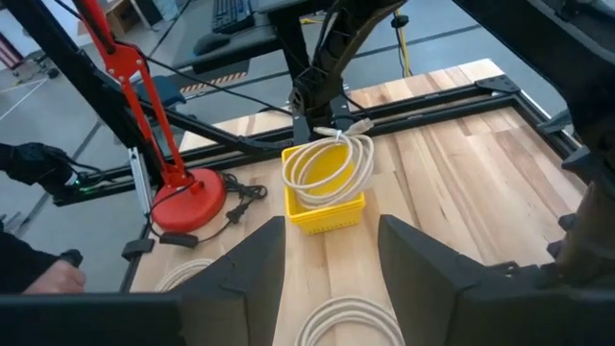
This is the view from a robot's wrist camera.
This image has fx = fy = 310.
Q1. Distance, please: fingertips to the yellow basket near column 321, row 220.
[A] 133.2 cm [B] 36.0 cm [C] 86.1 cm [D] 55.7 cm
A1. [B] 36.0 cm

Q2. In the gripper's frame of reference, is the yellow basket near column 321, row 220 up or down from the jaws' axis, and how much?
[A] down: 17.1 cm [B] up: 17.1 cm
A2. [A] down: 17.1 cm

